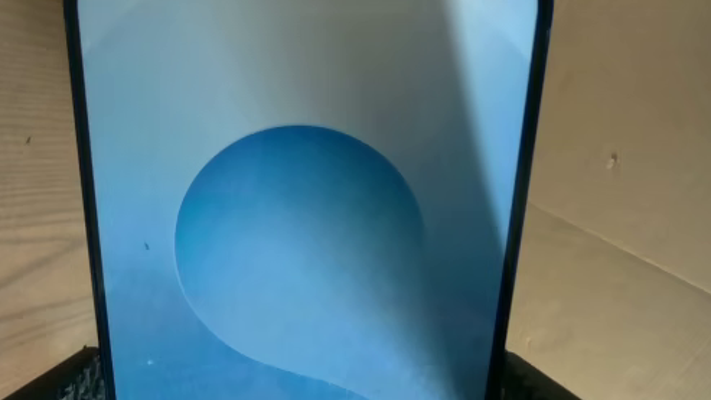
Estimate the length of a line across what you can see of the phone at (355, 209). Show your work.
Actual size: about 7.3 cm
Opposite edges: (86, 210), (524, 209)
Size in pixels = sqrt((524 - 86)^2 + (210 - 209)^2) = 438 px
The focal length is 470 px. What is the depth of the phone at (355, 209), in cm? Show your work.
Distance = focal length * actual size / size in pixels = 470 * 7.3 / 438 = 7.8 cm
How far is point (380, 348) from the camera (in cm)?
8.4
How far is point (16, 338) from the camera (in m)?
0.35
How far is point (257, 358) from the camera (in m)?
0.08
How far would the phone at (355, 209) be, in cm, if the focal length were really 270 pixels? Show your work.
Distance = focal length * actual size / size in pixels = 270 * 7.3 / 438 = 4.5 cm
